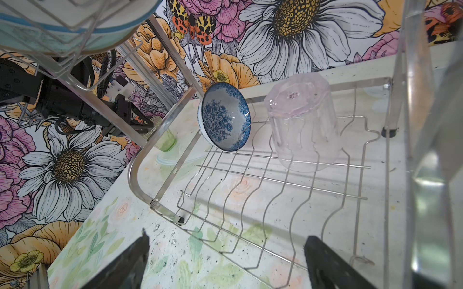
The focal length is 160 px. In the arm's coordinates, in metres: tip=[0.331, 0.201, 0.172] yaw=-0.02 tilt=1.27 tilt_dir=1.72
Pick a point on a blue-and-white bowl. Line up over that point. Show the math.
Blue-and-white bowl: pixel (224, 117)
Going straight down, the gripper lands at: (289, 283)
Offset right in the picture ≈ -0.048 m
Offset up in the picture ≈ 0.260 m
Picture right, in the arm's axes = (cos(yaw), sin(yaw)) = (cos(-0.02), sin(-0.02)) = (1.000, -0.020)
Picture up, in the arm's axes = (-sin(yaw), cos(yaw)) = (0.020, 1.000)
Move = offset right * picture right + offset up * picture up = -0.048 * (1.000, -0.020) + 0.260 * (0.020, 1.000) = (-0.043, 0.261) m
Goal = tip + move = (0.331, 0.201) + (-0.043, 0.261) = (0.288, 0.462) m
Length of the move = sqrt((-0.043)^2 + 0.261^2) = 0.265 m
Already lined up (within 0.02 m)? 0.265 >= 0.02, so no
